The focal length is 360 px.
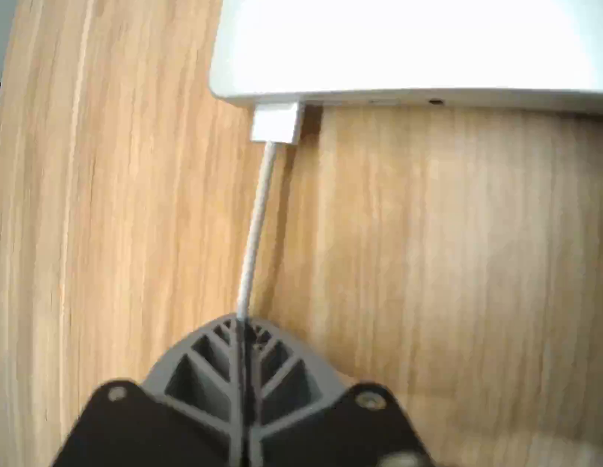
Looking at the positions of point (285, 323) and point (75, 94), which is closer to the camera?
point (285, 323)

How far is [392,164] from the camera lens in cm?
9.9

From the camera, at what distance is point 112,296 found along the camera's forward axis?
0.591 ft

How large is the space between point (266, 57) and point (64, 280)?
208mm

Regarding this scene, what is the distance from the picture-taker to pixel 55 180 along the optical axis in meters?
0.237

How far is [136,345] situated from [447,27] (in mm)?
173

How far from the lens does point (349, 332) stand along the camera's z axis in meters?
0.104

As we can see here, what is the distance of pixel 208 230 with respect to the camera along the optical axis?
0.138 m

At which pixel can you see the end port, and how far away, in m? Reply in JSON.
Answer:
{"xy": [276, 104], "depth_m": 0.106}

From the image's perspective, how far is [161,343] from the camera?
0.153m

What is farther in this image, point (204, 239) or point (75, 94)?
point (75, 94)

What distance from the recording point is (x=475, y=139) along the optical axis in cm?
8.7

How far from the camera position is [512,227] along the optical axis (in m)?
0.083

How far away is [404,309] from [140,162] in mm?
140

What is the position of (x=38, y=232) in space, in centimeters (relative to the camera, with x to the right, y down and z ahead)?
(-21.0, 0.0, 25.5)

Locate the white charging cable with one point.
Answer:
[256, 218]

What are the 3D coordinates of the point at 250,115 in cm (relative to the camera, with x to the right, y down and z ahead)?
(-1.8, -4.3, 12.8)

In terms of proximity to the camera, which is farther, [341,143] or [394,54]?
[341,143]

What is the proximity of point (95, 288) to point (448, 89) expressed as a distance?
0.198 meters
